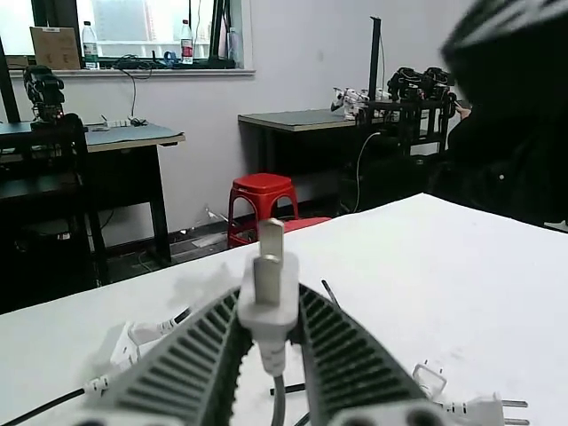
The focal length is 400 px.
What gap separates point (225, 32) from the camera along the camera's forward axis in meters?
2.33

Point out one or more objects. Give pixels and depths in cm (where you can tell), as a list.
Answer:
- loose plug [484, 411]: 26.6 cm
- cord [280, 404]
- prongs [271, 238]: 10.5 cm

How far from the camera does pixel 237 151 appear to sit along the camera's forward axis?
2.47 m

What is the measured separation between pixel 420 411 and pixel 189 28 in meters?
2.48

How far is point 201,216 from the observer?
244.7 centimetres

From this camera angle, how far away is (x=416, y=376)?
29.6 centimetres

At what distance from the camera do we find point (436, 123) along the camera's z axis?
2.16m

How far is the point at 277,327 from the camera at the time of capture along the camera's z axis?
0.10 m

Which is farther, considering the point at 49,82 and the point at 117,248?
the point at 117,248

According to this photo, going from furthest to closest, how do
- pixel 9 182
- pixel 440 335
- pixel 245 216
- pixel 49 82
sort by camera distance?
pixel 245 216 > pixel 9 182 > pixel 49 82 > pixel 440 335

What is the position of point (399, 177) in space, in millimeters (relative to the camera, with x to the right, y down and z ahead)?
(562, -177, 1945)

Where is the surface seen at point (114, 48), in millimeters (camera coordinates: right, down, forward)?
(-882, -866, 2101)

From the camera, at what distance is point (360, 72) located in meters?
2.75

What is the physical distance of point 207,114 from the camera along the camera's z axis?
2.33 metres

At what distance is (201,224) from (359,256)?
2046mm

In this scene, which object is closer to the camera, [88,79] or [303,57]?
[88,79]

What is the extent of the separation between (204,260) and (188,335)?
0.42 metres

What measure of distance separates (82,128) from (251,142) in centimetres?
130.6
